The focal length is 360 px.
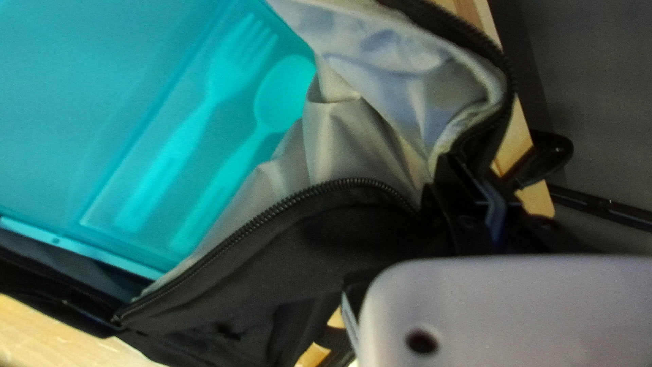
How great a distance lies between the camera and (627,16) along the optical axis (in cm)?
46.0

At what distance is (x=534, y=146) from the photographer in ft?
1.663

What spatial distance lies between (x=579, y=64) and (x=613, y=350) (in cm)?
62.8

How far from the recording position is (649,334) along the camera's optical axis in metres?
0.064

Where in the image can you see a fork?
(241, 58)

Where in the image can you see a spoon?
(285, 95)

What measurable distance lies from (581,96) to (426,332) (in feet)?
2.186

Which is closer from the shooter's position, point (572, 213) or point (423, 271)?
point (423, 271)

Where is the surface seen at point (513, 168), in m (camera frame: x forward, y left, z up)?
(0.497, -0.271, 0.013)

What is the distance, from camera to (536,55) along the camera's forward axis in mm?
585

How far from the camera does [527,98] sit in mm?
647

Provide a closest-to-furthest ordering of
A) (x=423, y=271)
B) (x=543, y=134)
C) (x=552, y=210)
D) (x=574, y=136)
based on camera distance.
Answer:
(x=423, y=271) < (x=543, y=134) < (x=552, y=210) < (x=574, y=136)

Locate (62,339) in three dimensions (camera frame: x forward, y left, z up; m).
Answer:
(0.305, 0.219, -0.138)

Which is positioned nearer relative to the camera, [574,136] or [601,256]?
[601,256]

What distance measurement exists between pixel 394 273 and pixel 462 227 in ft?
0.138

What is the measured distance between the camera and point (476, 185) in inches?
5.51

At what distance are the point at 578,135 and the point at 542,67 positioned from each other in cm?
14.4

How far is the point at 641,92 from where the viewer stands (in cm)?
50.8

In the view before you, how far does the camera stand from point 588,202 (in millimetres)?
701
